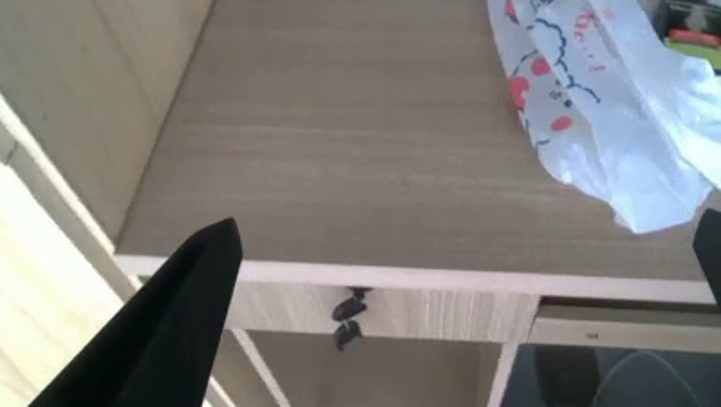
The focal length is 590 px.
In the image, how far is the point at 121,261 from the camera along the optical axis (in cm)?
45.1

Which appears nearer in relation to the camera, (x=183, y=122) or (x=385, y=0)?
(x=183, y=122)

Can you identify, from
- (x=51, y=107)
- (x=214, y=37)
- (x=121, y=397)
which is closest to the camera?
(x=121, y=397)

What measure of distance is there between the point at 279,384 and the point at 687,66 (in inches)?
22.36

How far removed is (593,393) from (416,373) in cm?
33.7

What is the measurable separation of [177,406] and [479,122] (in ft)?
1.42

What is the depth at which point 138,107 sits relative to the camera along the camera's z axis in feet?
1.58

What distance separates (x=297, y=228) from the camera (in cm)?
44.2

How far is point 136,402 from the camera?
3.47 inches

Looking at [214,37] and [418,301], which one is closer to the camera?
[418,301]

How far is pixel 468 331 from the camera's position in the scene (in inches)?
20.38

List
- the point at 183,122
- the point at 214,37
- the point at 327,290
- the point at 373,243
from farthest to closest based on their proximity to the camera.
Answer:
the point at 214,37
the point at 183,122
the point at 327,290
the point at 373,243

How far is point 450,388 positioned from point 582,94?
651mm

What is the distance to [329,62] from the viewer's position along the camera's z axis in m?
0.56

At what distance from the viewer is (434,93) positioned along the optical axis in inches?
20.70

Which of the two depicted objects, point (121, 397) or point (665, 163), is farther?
point (665, 163)

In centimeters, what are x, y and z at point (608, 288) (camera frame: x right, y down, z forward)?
(17.5, 6.0, 40.5)

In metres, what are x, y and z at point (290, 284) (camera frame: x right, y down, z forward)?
(-0.054, 0.065, 0.474)

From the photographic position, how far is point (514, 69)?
1.631 ft

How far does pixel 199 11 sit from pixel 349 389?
24.55 inches

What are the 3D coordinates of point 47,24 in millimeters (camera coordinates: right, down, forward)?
(-182, -104, 378)

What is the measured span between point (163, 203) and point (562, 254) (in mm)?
299

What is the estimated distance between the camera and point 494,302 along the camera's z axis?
47.1 centimetres
